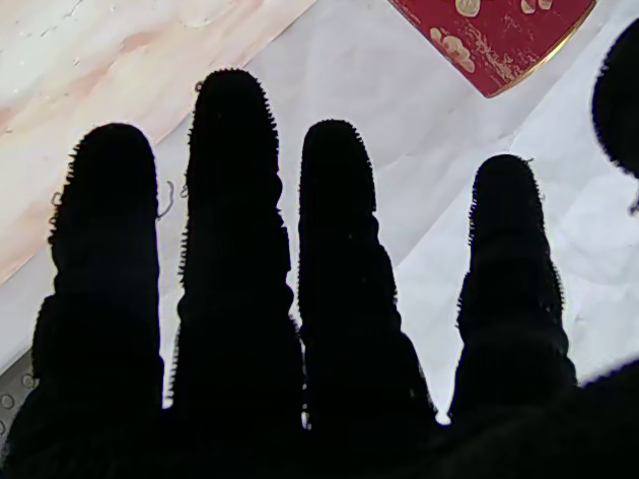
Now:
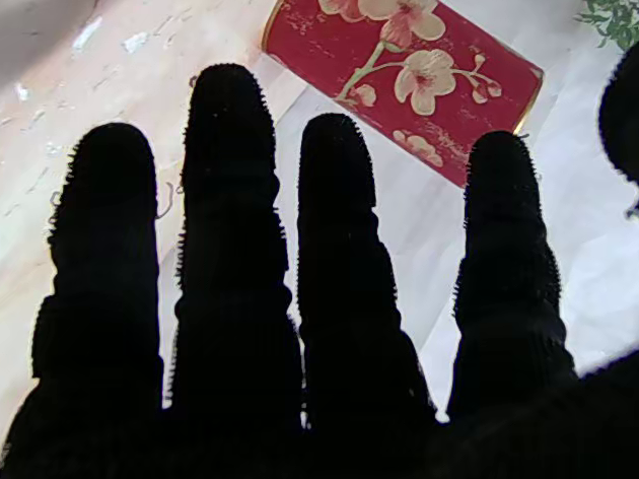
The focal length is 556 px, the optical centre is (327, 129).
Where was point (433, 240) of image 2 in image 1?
[448, 145]
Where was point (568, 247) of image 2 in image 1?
[577, 181]
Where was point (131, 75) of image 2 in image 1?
out of view
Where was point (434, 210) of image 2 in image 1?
[456, 115]
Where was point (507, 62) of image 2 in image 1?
out of view
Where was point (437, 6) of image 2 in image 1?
out of view
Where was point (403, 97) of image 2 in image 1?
out of view
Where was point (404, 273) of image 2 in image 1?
[410, 175]
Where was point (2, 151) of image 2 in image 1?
out of view
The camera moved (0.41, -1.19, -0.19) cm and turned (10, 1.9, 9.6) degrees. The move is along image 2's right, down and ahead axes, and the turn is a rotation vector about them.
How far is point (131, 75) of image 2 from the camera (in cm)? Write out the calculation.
Match in image 1: out of view, so can't triangulate
Estimated depth: about 23.9 cm
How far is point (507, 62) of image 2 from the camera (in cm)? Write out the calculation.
Match in image 1: out of view, so can't triangulate
Estimated depth: about 34.9 cm
